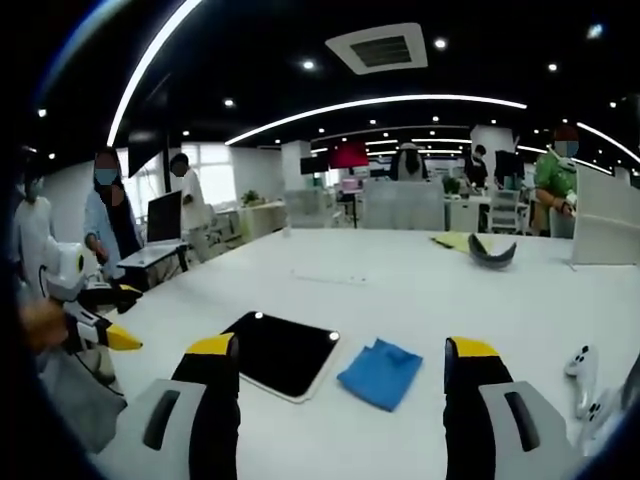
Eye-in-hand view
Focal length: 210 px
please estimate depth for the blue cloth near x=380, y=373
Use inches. approximately 9.9 in
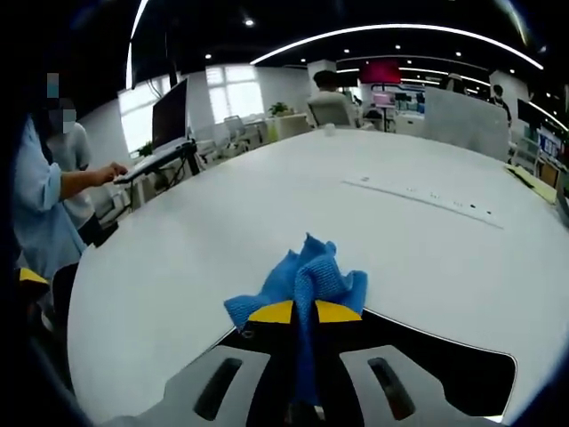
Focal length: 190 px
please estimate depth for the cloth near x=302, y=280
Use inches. approximately 4.5 in
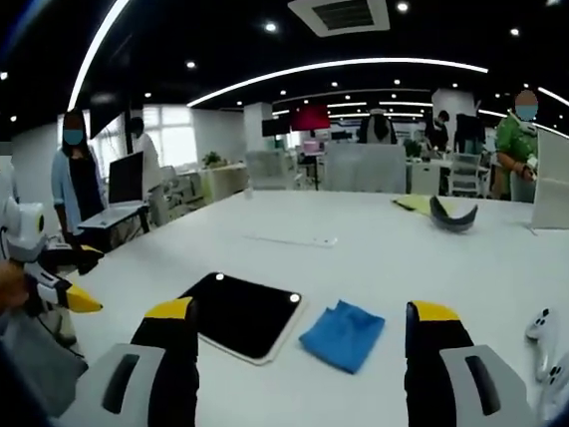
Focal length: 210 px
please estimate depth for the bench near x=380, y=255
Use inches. approximately 18.3 in
